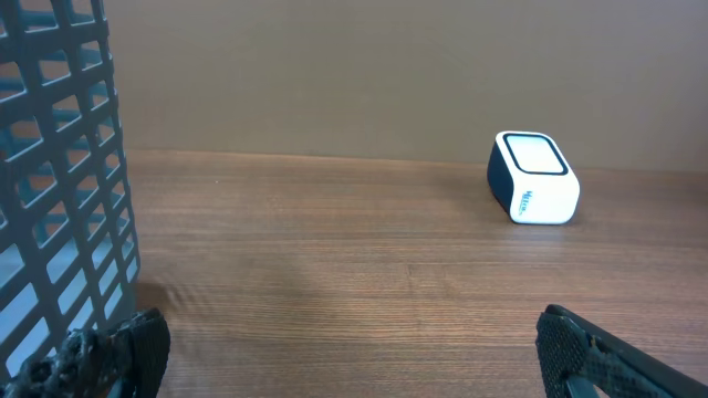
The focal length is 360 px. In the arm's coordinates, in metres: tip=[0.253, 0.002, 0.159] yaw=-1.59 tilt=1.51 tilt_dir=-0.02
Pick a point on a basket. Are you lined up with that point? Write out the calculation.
Basket: pixel (70, 259)
Spot straight below the gripper: below the image
Offset right in the image ≈ -0.162 m
Offset up in the image ≈ 0.096 m
Image right, in the arm's axes = (cos(yaw), sin(yaw)) = (cos(-1.59), sin(-1.59)) = (-0.019, -1.000)
Image up, in the arm's axes = (-sin(yaw), cos(yaw)) = (1.000, -0.019)
Move = offset right × image right + offset up × image up = -0.162 × (-0.019, -1.000) + 0.096 × (1.000, -0.019) = (0.099, 0.160) m
New position = tip + move = (0.253, 0.002) + (0.099, 0.160) = (0.352, 0.162) m
Length of the move = √(0.099² + 0.160²) = 0.188 m
Lined up (within 0.02 m)? 0.188 ≥ 0.02, so no
